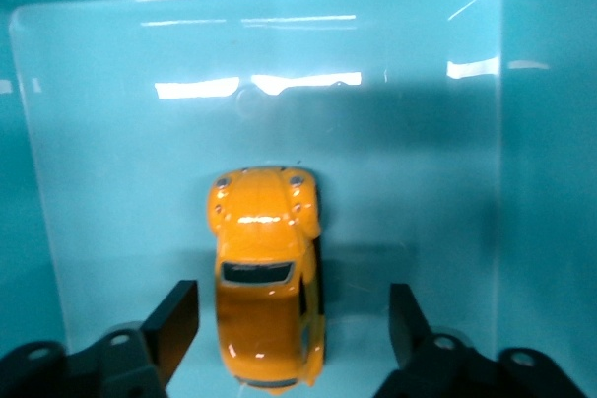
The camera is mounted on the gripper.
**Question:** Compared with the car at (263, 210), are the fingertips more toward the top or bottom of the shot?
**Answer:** bottom

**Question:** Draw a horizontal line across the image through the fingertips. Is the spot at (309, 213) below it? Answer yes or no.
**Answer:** no

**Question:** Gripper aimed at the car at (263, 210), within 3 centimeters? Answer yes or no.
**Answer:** no

